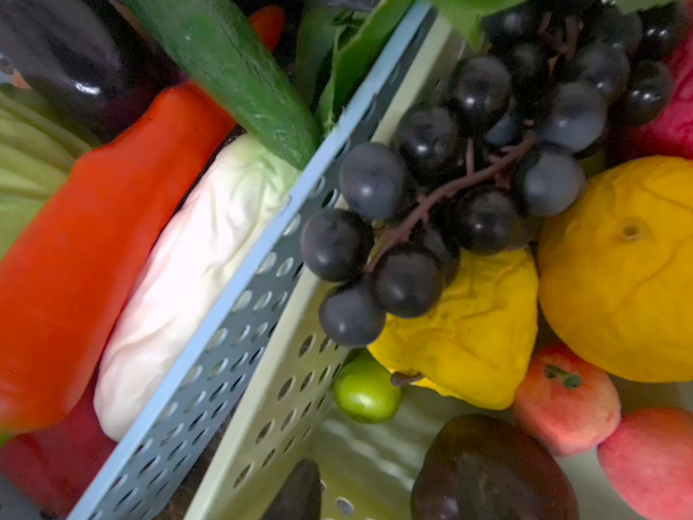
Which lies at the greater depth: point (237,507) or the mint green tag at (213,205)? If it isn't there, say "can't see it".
can't see it
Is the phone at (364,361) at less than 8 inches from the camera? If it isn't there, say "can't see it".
can't see it
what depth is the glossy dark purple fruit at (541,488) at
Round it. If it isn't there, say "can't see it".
around 4 inches
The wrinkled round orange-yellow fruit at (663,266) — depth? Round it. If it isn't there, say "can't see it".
around 4 inches
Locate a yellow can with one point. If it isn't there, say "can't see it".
can't see it
